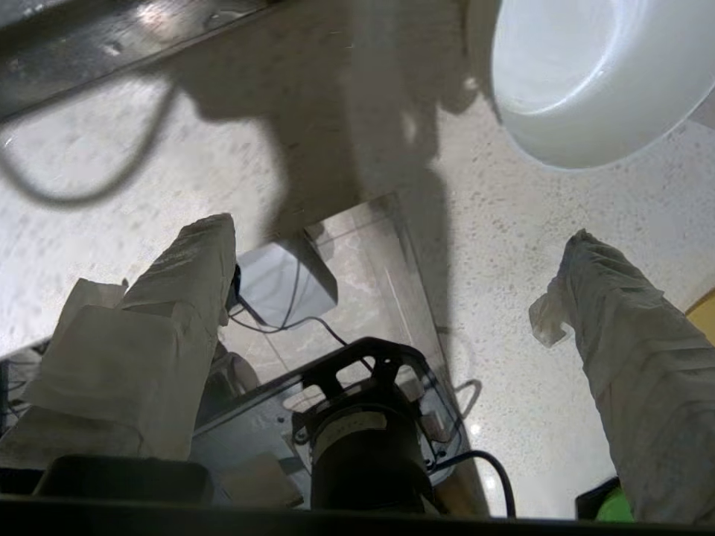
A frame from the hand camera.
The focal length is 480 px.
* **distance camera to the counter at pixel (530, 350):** 360 millimeters.
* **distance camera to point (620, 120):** 236 millimeters.
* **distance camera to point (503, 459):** 425 millimeters.
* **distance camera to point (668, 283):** 359 millimeters.
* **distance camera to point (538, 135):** 239 millimeters.
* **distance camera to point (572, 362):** 384 millimeters.
